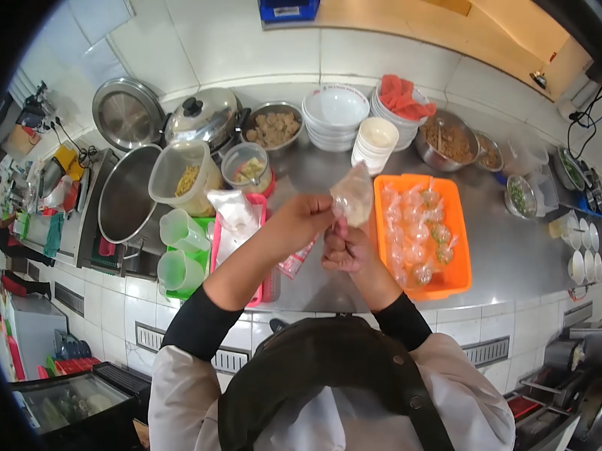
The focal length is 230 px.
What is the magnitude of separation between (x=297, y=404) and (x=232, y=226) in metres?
0.483

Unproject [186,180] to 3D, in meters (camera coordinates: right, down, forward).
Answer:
(-0.335, -0.133, 0.607)

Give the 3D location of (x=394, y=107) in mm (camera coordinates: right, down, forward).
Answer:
(218, -294, 480)

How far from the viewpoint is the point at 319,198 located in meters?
0.274

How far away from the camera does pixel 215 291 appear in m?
0.246

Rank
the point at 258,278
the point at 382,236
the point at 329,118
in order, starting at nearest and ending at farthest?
the point at 258,278, the point at 382,236, the point at 329,118

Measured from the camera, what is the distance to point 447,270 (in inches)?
20.57

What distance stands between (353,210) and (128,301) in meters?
2.201

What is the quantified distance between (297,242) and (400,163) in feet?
1.914

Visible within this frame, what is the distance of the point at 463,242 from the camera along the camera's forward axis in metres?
0.480

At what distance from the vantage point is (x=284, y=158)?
2.255 feet

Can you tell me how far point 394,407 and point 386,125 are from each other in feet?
1.809

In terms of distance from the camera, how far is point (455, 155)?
559 millimetres

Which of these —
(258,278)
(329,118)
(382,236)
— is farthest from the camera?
(329,118)

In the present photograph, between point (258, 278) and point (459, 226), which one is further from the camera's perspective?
point (459, 226)

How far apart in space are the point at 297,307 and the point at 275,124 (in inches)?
21.18

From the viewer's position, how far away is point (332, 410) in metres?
0.163

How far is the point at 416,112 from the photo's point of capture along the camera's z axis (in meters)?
0.469

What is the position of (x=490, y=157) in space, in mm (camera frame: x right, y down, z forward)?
(666, -262, 598)

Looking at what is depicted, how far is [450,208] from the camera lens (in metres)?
0.524

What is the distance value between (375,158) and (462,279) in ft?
1.240
